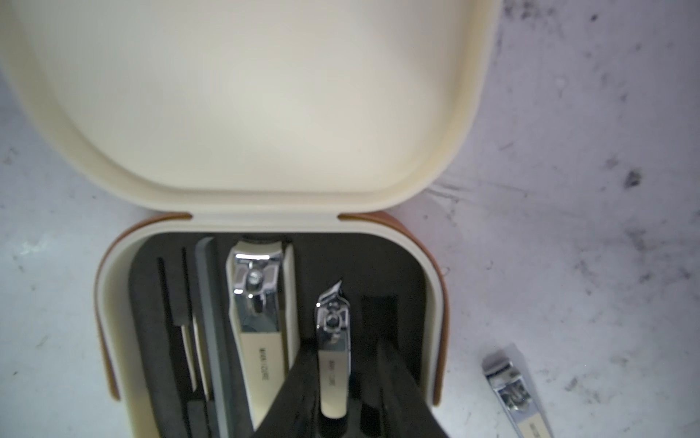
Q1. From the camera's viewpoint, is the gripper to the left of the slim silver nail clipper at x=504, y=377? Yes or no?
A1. Yes.

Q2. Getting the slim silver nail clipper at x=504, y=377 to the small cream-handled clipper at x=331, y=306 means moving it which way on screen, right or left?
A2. Left.

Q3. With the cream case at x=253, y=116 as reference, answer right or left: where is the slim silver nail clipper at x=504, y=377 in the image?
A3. Right.

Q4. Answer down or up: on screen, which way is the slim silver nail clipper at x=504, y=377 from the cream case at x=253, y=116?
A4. Down.

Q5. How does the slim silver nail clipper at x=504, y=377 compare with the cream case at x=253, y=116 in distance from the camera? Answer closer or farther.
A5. Farther.

